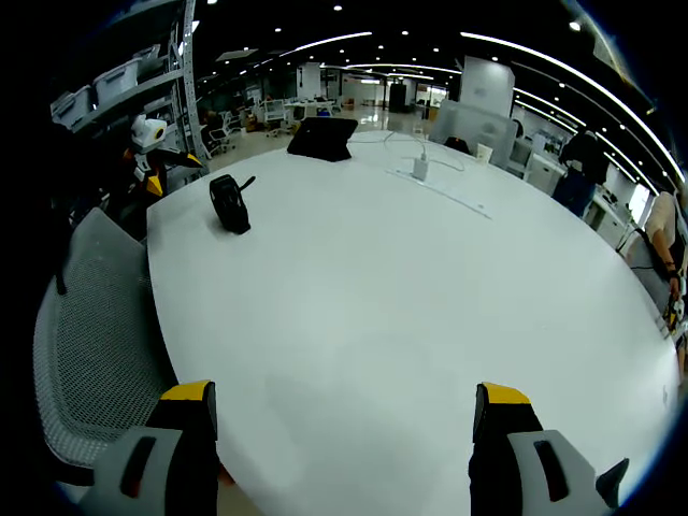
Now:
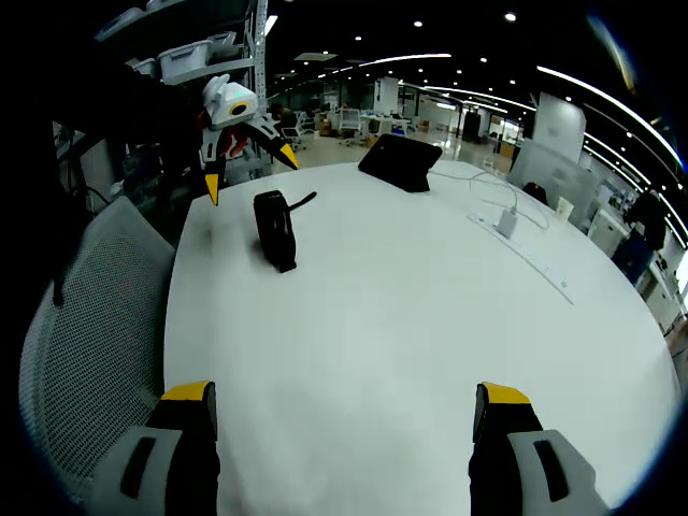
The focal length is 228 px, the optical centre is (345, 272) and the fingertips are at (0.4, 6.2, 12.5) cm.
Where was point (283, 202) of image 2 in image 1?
[233, 182]
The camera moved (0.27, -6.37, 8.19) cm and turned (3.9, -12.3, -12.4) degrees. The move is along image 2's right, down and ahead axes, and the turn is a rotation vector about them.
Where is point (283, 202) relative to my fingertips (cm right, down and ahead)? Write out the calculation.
Same point in image 1: (233, 182)
Lens distortion: too large to triangulate
Depth by eye ≈ 28.4 cm
Right of the camera ≈ -8.3 cm
Down from the camera ≈ -9.3 cm
Offset = (right, down, depth) - fingertips = (-8.3, -9.3, 28.4) - (0.4, 6.2, 12.5) = (-8.7, -15.5, 15.9) cm
Is that point where the fingertips would close? no
